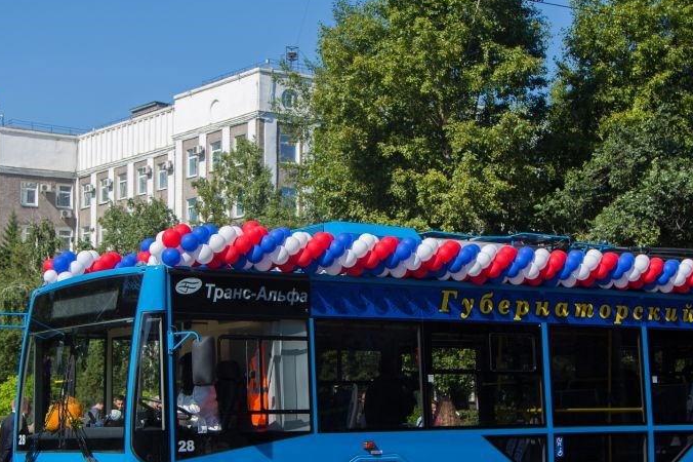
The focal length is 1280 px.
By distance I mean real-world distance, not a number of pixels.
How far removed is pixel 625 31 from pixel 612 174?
18.9 ft

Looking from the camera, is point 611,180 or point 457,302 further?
point 611,180

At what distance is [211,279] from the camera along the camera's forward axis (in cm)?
1159

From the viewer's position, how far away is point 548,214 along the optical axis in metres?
31.2

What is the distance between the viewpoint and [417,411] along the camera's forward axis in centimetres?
1273

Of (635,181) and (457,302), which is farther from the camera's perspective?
(635,181)

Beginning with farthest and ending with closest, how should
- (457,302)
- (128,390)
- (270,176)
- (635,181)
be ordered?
(270,176) → (635,181) → (457,302) → (128,390)

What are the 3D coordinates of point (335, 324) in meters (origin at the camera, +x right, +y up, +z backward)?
(-0.10, -0.91, -12.38)

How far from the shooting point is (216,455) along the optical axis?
11.3 m

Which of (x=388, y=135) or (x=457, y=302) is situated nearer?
(x=457, y=302)

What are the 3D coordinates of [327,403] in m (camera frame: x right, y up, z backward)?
(-0.18, -1.65, -12.16)

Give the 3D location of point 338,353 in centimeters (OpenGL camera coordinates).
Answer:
(-7, -119, -1236)

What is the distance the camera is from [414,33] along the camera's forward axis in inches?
1272

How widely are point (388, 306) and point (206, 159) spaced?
61.3 metres

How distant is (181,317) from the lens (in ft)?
37.1

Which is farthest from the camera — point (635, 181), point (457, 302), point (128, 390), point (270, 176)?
point (270, 176)

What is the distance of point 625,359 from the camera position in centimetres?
1457

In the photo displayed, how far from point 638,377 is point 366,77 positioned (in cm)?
1869

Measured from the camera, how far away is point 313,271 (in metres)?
12.4

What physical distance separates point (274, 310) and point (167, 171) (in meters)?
65.1

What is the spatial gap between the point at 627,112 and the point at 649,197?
570 centimetres

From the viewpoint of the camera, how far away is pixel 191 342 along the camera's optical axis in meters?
11.3

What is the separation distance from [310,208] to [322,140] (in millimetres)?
7332
